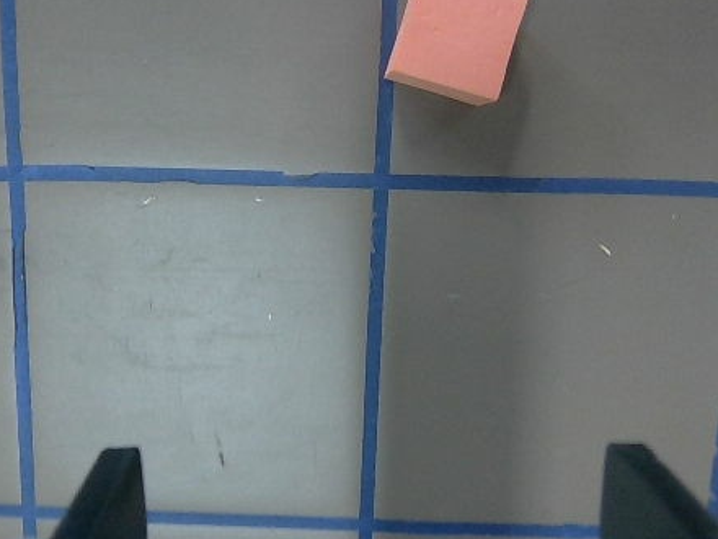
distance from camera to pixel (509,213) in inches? about 19.7 in
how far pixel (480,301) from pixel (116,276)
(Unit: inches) about 9.6 in
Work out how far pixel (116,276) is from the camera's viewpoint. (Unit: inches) about 19.8 in
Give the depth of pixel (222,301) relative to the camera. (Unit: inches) about 19.9 in
